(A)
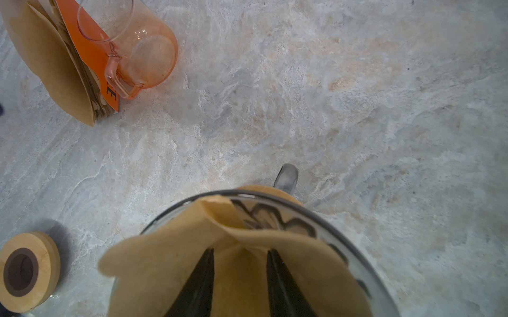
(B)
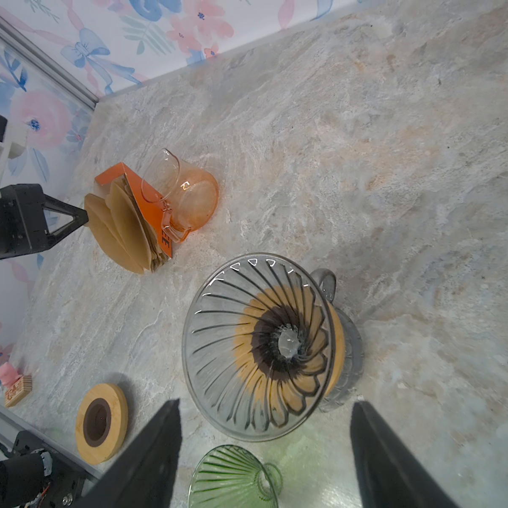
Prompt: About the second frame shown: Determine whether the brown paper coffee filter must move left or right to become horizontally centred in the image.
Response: right

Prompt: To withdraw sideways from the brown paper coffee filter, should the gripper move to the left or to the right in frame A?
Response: right

